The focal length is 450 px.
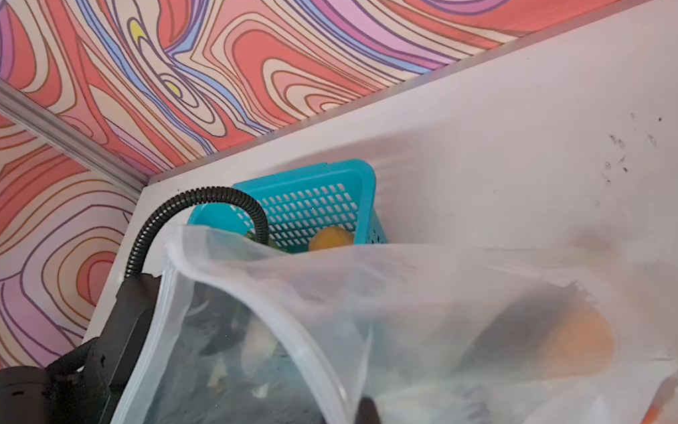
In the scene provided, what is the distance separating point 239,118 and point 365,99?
0.752 ft

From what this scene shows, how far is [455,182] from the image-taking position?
0.490 m

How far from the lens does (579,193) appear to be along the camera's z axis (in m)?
0.405

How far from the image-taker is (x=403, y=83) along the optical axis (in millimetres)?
638

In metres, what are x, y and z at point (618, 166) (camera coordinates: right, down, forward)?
(0.252, -0.040, 0.397)

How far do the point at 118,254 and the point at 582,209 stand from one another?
2.560ft

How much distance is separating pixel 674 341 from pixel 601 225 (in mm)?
98

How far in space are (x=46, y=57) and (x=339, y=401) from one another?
82.3 cm

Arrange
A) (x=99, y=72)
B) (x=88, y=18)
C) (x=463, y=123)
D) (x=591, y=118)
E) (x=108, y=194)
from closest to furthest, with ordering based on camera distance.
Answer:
(x=591, y=118), (x=463, y=123), (x=88, y=18), (x=99, y=72), (x=108, y=194)

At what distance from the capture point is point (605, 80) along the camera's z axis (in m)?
0.440

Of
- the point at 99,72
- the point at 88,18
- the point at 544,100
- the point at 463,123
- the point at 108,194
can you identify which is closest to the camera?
the point at 544,100

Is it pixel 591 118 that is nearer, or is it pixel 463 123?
pixel 591 118

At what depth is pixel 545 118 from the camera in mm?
460

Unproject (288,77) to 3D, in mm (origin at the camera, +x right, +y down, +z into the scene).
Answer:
(-77, -194, 670)

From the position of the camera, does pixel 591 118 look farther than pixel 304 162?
No

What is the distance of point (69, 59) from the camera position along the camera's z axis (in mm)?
708

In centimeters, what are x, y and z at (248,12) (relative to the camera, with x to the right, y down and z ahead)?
(-12.2, -25.4, 58.8)

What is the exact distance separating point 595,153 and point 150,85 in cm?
65.0

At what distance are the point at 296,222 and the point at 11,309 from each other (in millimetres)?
540

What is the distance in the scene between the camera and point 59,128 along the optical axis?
832mm

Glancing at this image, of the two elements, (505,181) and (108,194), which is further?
(108,194)

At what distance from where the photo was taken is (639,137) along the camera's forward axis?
39.6 centimetres

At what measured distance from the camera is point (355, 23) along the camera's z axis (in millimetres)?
574
